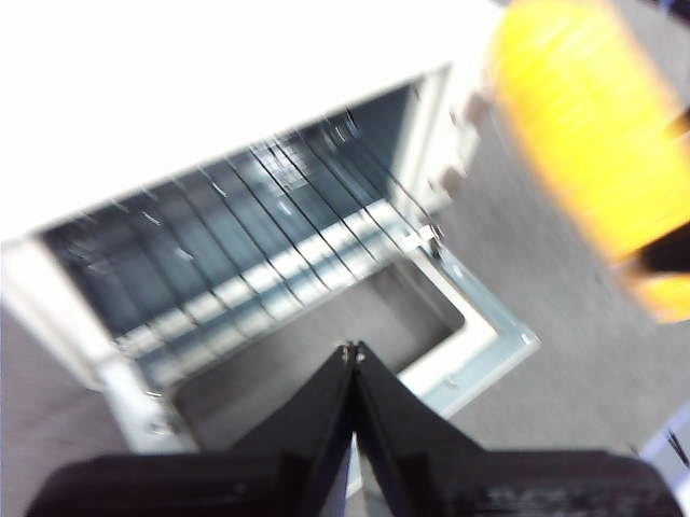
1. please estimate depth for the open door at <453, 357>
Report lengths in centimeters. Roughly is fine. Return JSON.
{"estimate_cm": 40}
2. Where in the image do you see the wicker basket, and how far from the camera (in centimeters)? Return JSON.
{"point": null, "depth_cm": null}
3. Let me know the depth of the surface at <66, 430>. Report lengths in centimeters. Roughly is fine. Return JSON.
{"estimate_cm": 37}
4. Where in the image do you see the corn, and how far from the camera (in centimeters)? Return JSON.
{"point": [588, 129], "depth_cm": 18}
